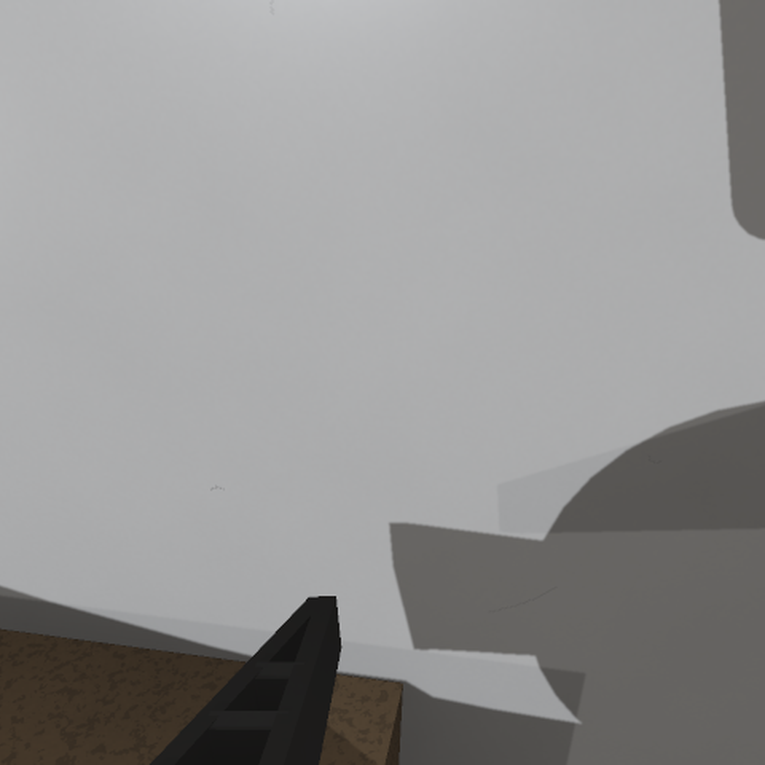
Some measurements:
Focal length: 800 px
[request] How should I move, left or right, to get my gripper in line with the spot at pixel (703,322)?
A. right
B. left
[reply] A
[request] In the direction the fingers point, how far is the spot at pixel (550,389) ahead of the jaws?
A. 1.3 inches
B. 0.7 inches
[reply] B
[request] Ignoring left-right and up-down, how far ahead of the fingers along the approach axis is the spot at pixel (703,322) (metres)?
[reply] 0.016 metres
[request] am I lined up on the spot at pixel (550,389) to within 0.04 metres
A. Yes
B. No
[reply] A
